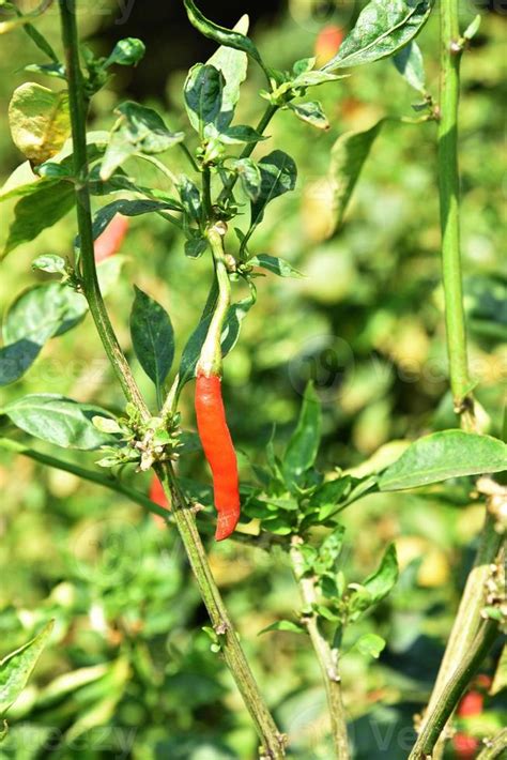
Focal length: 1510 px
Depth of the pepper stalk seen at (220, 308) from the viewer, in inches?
15.2 inches
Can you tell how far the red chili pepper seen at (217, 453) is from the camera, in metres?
0.400 metres
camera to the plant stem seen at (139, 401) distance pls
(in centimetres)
40.2 centimetres
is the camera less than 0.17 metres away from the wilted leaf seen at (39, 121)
No
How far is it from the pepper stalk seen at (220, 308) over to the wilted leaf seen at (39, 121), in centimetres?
7.5 centimetres
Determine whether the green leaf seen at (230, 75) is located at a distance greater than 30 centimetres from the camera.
Yes
